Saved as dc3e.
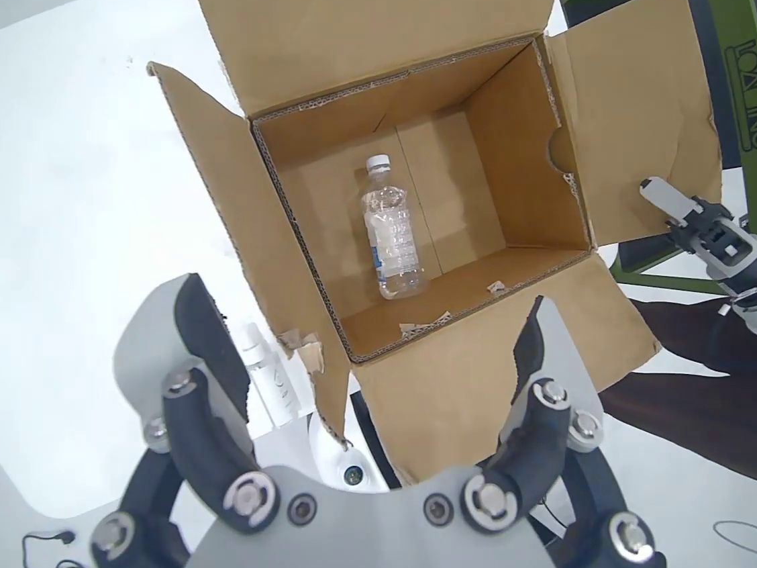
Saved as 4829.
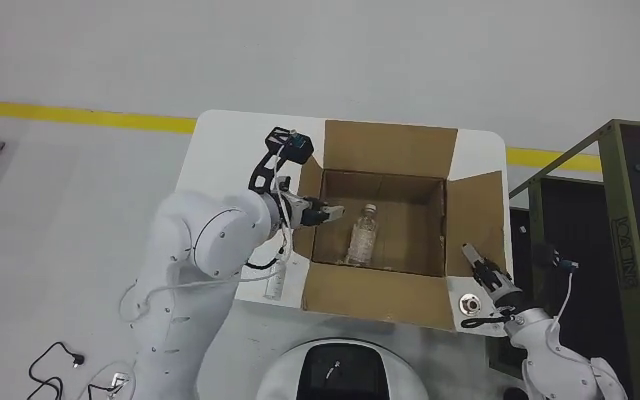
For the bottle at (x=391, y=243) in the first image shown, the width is 2.2 inches.
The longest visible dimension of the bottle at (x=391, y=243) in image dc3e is 7.1 inches.
